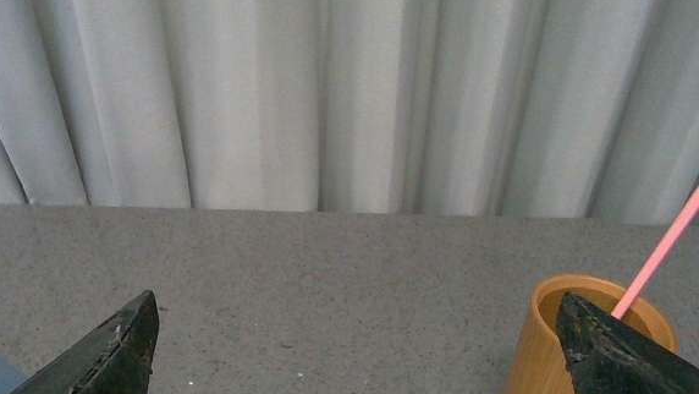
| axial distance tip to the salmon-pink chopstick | 0.160 m |
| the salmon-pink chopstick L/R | right |
